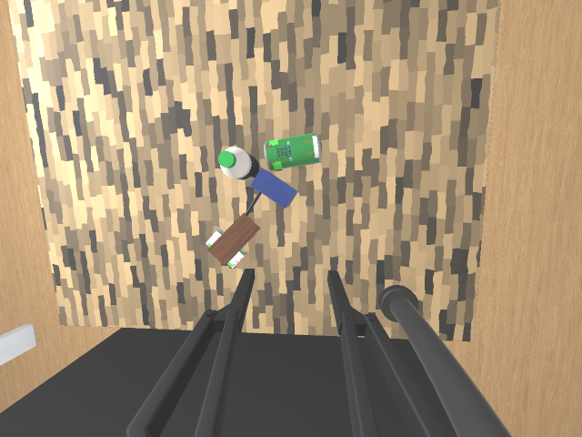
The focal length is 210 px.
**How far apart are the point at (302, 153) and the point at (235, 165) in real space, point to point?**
~14.5 cm.

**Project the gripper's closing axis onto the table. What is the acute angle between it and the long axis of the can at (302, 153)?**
~9°.

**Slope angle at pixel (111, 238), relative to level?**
~0°.

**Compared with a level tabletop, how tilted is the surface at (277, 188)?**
~0°.

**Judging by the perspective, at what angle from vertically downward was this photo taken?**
~9°.

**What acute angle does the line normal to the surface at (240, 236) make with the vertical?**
~19°.

